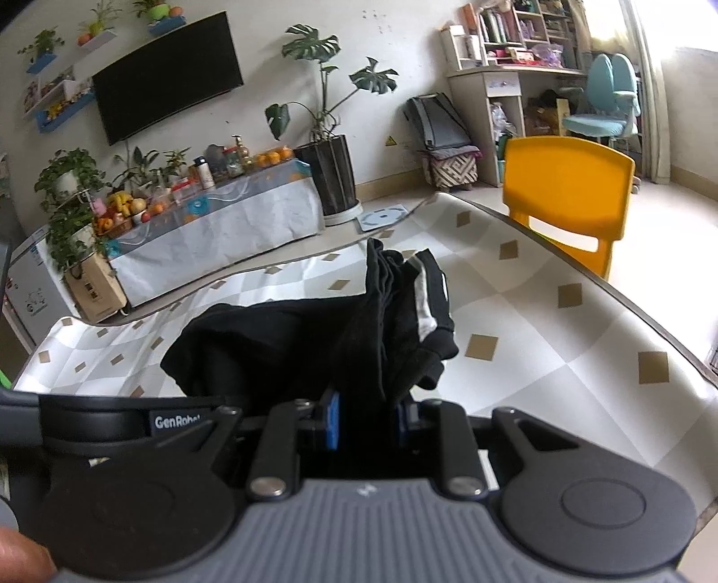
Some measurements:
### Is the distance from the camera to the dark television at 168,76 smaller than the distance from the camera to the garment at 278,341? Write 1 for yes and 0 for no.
0

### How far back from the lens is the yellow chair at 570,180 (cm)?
49.9 centimetres

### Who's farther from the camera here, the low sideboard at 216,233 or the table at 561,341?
the low sideboard

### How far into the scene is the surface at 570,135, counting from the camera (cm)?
177.6 centimetres

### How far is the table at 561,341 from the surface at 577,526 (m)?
0.442 metres

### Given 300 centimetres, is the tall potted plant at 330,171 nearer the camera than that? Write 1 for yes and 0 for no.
1

